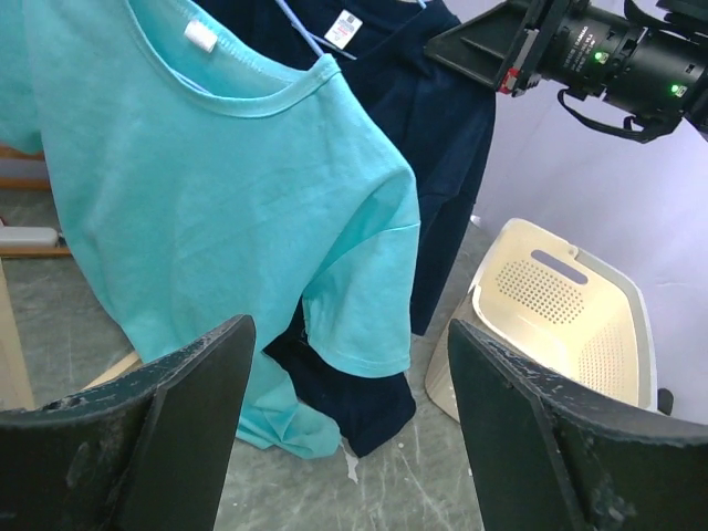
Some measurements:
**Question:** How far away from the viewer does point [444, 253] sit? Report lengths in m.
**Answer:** 0.464 m

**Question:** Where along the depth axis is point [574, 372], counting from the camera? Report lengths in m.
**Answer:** 0.802 m

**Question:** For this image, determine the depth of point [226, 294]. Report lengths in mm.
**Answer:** 425 mm

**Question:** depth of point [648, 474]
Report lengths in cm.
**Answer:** 5.4 cm

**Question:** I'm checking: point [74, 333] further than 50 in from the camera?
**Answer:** no

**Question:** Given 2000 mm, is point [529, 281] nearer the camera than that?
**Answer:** yes

